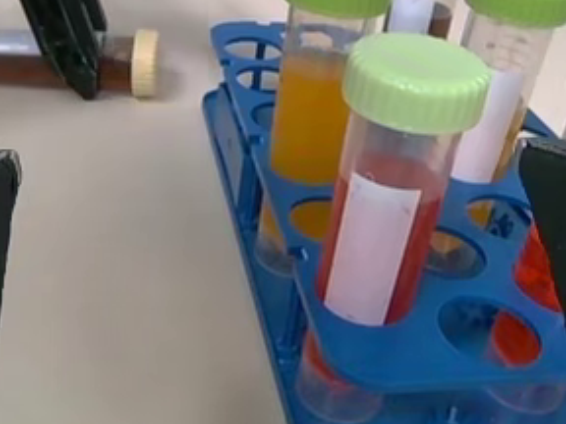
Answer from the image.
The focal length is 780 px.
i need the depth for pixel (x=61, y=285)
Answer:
27 cm
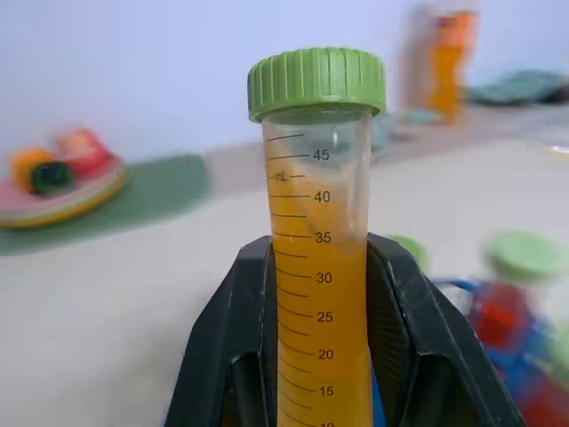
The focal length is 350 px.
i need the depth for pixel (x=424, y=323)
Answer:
6 cm
